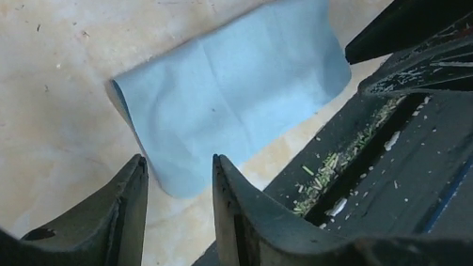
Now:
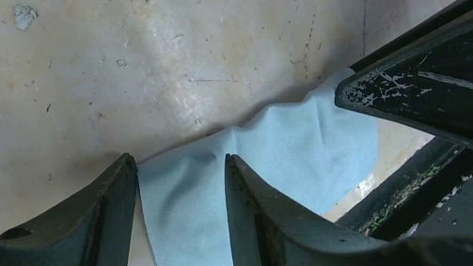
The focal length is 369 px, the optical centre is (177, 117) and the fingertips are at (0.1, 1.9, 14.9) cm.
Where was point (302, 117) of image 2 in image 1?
[264, 33]
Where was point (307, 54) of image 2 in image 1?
out of view
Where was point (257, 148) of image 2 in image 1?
[225, 59]
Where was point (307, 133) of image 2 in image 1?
[272, 46]
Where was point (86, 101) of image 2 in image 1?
[70, 22]
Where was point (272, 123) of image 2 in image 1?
[237, 37]
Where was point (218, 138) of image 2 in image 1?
[190, 49]
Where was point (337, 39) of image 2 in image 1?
out of view
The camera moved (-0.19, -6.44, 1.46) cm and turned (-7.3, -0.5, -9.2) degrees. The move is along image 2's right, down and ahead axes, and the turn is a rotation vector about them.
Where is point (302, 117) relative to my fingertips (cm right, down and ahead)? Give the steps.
In image 1: (264, 33)
Lens distortion: small
Without the rotation = (264, 33) rotated by (7.3, 0.5, 9.2) degrees = (287, -2)
Parallax in y = -2 - 117 = -119 px
Pixels from centre = -2 - 117 = -119 px
Depth = (focal length · move down - pixels from centre · move ahead) / parallax = (369 · (-6.44) - (-119) · 1.46) / (-119) = (-2376.36 - (-173.74)) / (-119) = -2202.62 / (-119) = 18.5 cm
Right of the camera = (x - centre x) · depth / focal length = (302 - 177) · 18.5 / 369 = 6.3 cm
Down from the camera = (y - centre y) · depth / focal length = (117 - 117) · 18.5 / 369 = 0.0 cm
Offset = (right, down, depth) - fingertips = (6.3, 0.0, 18.5) - (0.1, 1.9, 14.9) = (6.2, -1.9, 3.6) cm
If I closed now, would that point be between the fingertips? no
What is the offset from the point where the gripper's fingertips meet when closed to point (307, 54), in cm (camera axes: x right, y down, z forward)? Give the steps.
In image 1: out of view, so can't triangulate
Depth by eye ≈ 18.3 cm
Right of the camera = (x - centre x) · depth / focal length = (307 - 177) · 18.3 / 369 = 6.4 cm
Down from the camera = (y - centre y) · depth / focal length = (54 - 117) · 18.3 / 369 = -3.1 cm
Offset = (right, down, depth) - fingertips = (6.4, -3.1, 18.3) - (0.1, 1.9, 14.9) = (6.3, -5.0, 3.4) cm
If I closed now, would that point be between the fingertips? no
